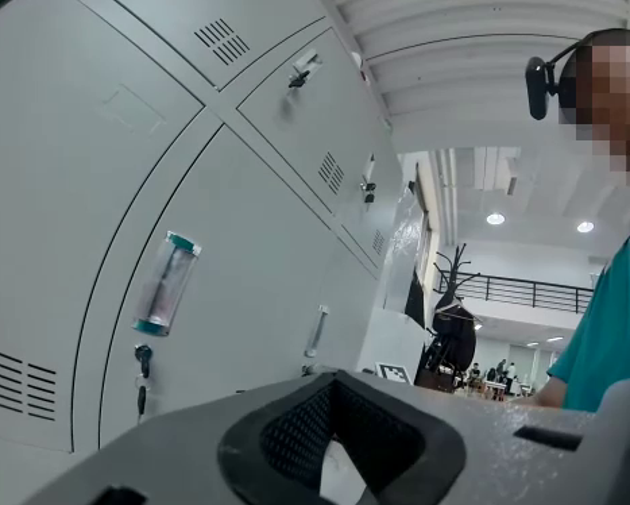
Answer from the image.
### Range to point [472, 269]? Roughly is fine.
The camera's distance to point [472, 269] comes out to 5028 millimetres.

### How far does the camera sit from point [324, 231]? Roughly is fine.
From the viewpoint of this photo, point [324, 231] is 395 millimetres away.

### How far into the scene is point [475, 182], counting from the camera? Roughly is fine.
In this image, the depth of point [475, 182] is roughly 3969 millimetres.

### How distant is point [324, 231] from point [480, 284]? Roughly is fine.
Straight-line distance, point [480, 284] to point [324, 231]: 6289 millimetres.

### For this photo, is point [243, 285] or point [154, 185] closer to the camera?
In the depth comparison of point [243, 285] and point [154, 185], the closer one is point [154, 185].

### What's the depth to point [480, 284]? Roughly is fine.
The range from the camera to point [480, 284] is 4608 millimetres.

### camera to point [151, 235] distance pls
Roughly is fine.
The camera sees point [151, 235] at a depth of 178 millimetres.

